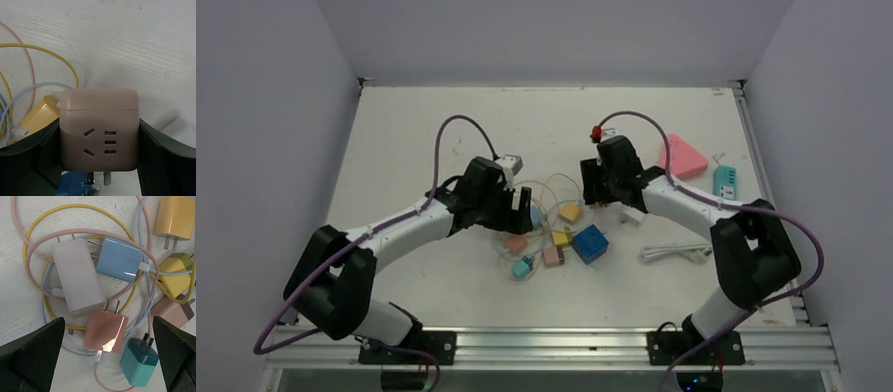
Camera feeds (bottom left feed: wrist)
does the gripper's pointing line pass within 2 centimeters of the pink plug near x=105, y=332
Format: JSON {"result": false}
